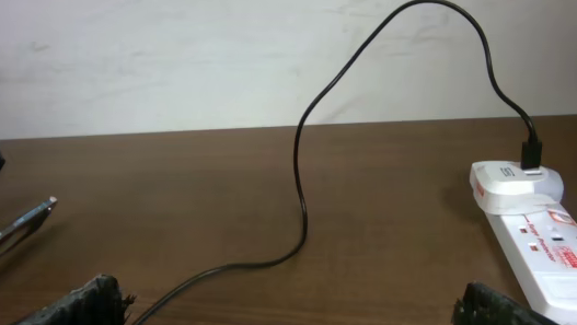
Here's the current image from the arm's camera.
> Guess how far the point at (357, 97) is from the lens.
0.590 metres
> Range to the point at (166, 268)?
0.349 metres
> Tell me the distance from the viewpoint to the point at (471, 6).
0.501 metres
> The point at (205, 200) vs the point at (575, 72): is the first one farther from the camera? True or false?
False
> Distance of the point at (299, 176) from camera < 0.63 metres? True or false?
True
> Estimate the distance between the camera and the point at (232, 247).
0.366 metres
